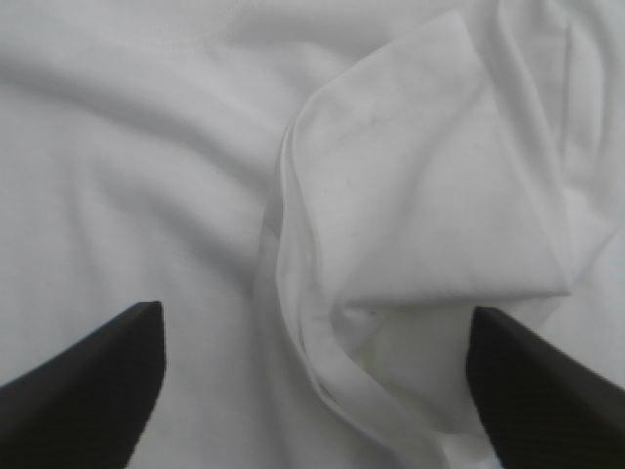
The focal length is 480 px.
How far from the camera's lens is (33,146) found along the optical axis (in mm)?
211

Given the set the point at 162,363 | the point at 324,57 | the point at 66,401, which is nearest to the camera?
the point at 66,401

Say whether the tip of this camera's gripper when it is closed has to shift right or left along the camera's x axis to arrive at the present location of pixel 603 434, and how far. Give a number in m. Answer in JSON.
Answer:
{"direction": "right", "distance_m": 0.041}

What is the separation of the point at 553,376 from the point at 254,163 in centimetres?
12.7

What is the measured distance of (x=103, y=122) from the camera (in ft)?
0.665

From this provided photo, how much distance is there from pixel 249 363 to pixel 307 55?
4.71 inches

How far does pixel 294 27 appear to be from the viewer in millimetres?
181

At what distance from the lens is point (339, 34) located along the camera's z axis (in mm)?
177

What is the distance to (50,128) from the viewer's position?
0.685 ft

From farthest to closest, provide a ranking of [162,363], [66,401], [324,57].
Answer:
[324,57], [162,363], [66,401]

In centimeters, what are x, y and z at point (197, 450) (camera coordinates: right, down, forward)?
(-4.4, 9.3, 18.9)

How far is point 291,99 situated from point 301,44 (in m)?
0.020

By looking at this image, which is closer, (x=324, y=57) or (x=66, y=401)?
(x=66, y=401)

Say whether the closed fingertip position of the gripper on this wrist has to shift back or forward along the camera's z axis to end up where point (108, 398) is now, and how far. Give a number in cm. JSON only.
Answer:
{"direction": "back", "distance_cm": 2.9}

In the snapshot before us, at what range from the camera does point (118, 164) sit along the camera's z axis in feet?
0.651

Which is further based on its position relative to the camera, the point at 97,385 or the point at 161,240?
the point at 161,240

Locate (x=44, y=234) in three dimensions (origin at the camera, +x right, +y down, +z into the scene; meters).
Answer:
(-0.115, 0.010, 0.209)

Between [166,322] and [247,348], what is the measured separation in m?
0.036

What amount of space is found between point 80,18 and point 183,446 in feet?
0.600

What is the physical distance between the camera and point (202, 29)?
19.4 cm

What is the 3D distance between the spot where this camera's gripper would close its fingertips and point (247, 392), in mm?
79

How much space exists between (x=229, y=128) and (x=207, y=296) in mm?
67

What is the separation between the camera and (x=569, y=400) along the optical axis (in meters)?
0.080

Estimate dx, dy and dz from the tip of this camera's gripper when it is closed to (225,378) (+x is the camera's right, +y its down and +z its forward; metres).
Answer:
(-0.035, 0.033, 0.067)

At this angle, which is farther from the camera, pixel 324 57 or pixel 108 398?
pixel 324 57

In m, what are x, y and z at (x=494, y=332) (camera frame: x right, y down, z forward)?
(0.040, 0.027, 0.106)

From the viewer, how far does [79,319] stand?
205 mm
